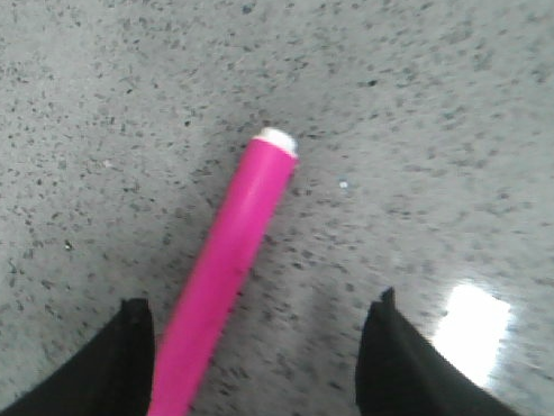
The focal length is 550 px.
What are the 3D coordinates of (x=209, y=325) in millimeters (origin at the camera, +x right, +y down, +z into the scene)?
(-19, 33, 160)

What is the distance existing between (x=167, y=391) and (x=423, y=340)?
0.084 meters

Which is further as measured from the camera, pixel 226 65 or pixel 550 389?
pixel 226 65

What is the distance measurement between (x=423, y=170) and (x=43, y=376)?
0.135 metres

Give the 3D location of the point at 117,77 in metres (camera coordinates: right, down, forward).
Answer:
(-0.056, -0.046, 0.192)

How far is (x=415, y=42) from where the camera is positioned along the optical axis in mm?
184

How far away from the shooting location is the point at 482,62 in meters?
0.180

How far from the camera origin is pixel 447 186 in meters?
0.174

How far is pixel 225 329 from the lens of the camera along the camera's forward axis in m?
0.172

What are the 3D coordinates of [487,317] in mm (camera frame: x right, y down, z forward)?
(61, 32, 165)

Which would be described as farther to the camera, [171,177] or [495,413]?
[171,177]

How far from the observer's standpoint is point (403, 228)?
6.79 inches

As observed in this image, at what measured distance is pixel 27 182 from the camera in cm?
18.7

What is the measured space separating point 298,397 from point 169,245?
0.200 feet

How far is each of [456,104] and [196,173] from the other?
0.087 metres

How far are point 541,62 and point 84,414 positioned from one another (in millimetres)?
168

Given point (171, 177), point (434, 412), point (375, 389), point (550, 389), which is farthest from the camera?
point (171, 177)

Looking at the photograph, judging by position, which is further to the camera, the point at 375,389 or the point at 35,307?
the point at 35,307

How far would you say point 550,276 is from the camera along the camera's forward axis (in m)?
0.166

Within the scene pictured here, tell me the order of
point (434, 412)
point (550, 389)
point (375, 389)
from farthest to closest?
1. point (550, 389)
2. point (375, 389)
3. point (434, 412)

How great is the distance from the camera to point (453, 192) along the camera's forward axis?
0.173 meters

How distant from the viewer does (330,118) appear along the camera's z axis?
0.596ft

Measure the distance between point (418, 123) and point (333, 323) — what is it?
2.70 inches
